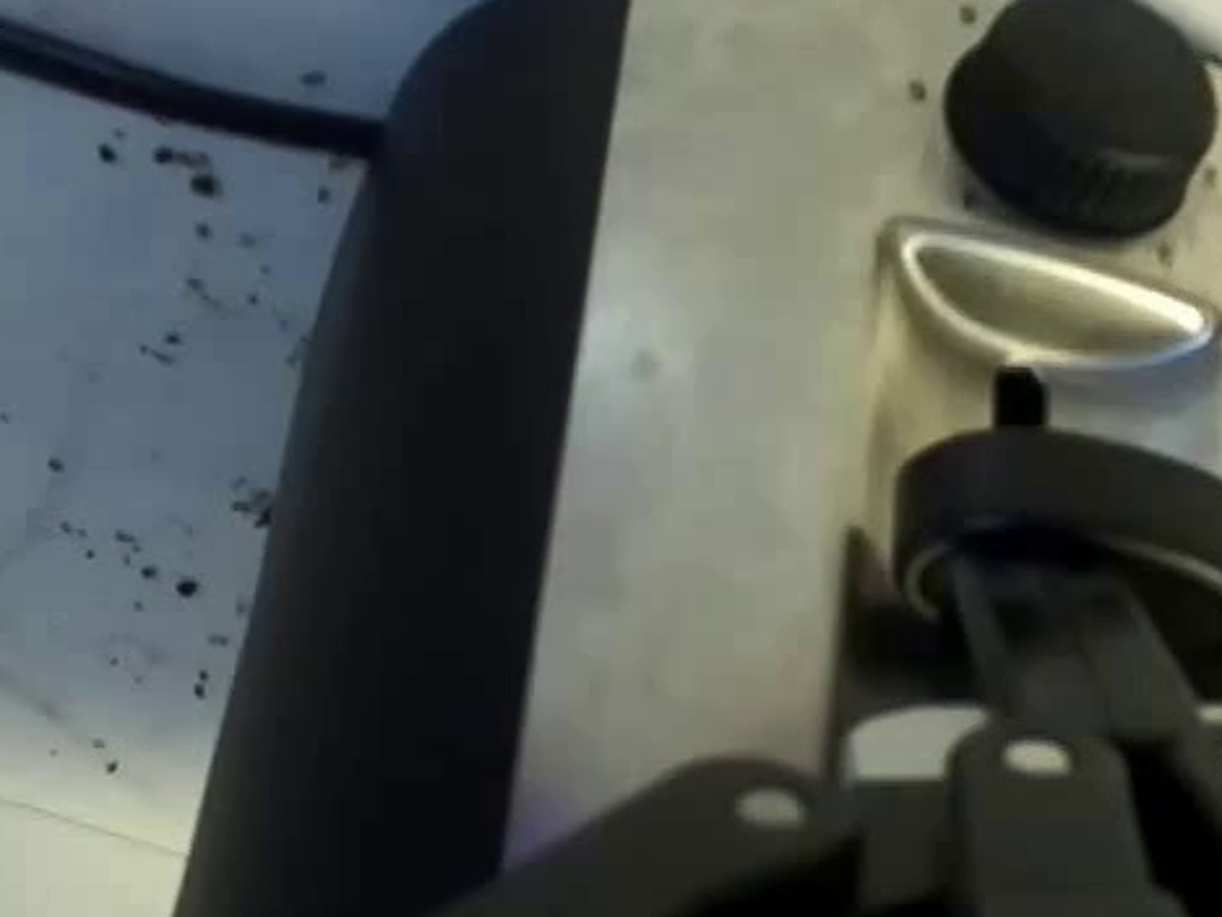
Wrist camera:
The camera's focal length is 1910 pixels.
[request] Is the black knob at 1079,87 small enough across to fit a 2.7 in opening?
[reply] yes
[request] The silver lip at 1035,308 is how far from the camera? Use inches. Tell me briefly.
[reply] 8.5 in.
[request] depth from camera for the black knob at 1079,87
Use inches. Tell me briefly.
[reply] The black knob at 1079,87 sits about 8.6 in away.
